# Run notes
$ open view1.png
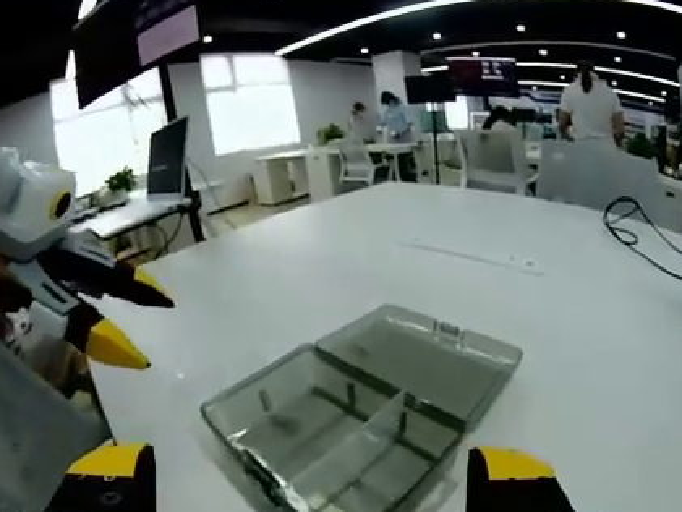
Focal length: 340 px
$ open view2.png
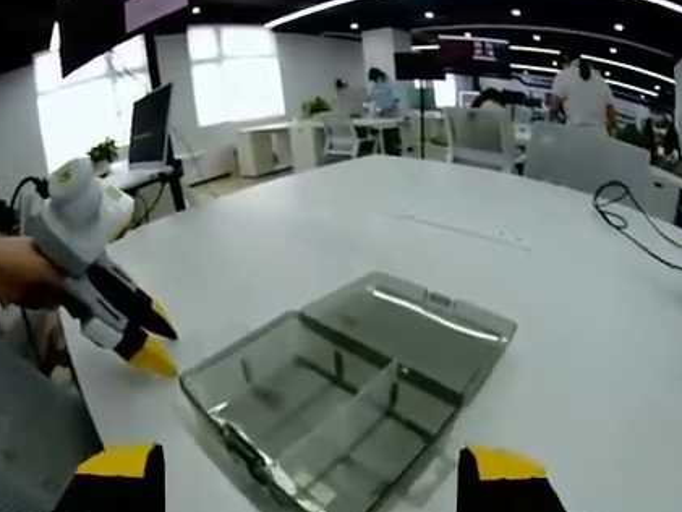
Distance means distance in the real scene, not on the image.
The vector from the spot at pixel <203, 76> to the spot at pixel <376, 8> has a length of 2.96 metres.
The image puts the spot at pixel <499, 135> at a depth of 1.87 metres.
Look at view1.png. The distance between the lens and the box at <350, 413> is 0.27 metres.
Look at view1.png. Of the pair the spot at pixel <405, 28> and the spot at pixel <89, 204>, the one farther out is the spot at pixel <405, 28>.
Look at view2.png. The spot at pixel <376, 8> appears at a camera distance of 4.55 metres.
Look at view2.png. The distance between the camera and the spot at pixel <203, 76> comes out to 4.38 metres.
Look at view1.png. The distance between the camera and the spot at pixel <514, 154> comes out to 1.87 metres.
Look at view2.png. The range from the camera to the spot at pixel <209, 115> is 4.60 metres.
